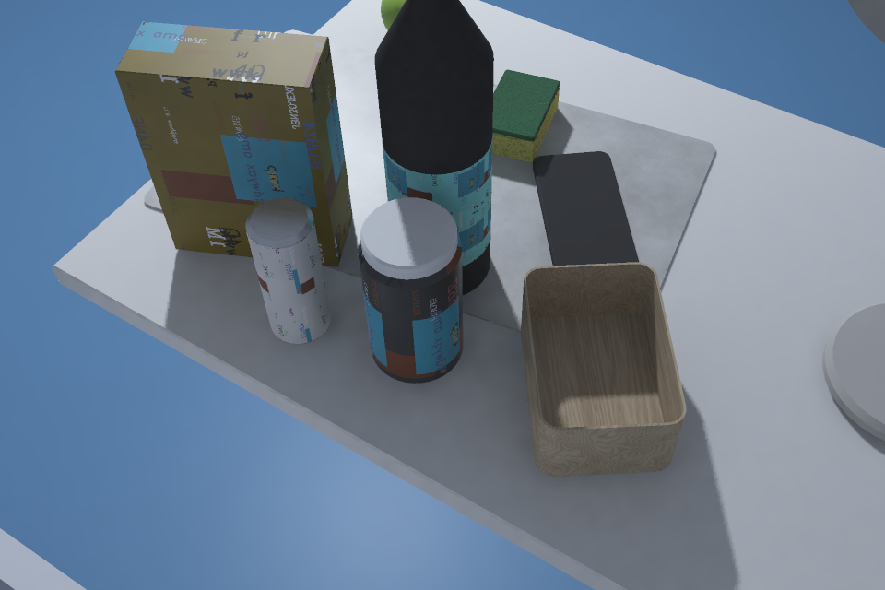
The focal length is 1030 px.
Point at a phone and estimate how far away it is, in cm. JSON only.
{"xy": [583, 209], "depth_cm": 97.0}
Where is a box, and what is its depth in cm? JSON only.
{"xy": [237, 131], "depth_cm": 82.8}
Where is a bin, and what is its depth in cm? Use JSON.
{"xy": [599, 370], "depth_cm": 86.3}
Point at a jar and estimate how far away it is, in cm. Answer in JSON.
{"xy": [412, 289], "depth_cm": 76.1}
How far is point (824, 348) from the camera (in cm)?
86.7
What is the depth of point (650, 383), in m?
0.853
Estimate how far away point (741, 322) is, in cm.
89.7
